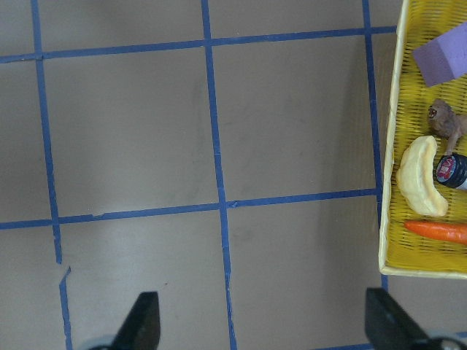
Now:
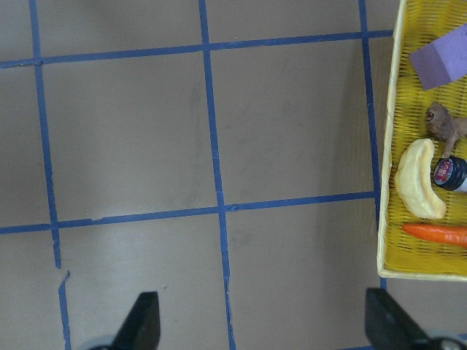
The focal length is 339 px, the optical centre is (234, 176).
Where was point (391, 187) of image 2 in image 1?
[393, 184]
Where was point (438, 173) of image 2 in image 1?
[440, 171]
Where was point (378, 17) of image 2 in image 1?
[381, 14]
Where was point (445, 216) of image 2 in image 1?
[447, 214]
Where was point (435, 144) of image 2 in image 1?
[438, 141]
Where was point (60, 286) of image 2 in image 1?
[60, 281]
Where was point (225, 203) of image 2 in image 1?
[227, 200]
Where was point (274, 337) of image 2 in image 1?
[275, 334]
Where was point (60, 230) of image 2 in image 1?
[61, 225]
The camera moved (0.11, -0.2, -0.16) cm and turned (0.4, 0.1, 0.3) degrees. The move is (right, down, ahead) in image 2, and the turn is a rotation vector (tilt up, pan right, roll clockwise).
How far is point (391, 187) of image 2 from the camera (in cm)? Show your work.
Match in image 1: (393, 184)
Lens distortion: small
Without the rotation = (393, 184) rotated by (-0.4, -0.1, -0.3) degrees = (392, 186)
Parallax in x = 392 - 391 = 1 px, too small to triangulate
Depth by eye: about 49.6 cm
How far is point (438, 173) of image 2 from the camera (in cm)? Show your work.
Match in image 1: (440, 171)
Lens distortion: small
Without the rotation = (440, 171) rotated by (-0.4, -0.1, -0.3) degrees = (439, 172)
Parallax in x = 439 - 438 = 1 px, too small to triangulate
Depth by eye: about 48.2 cm
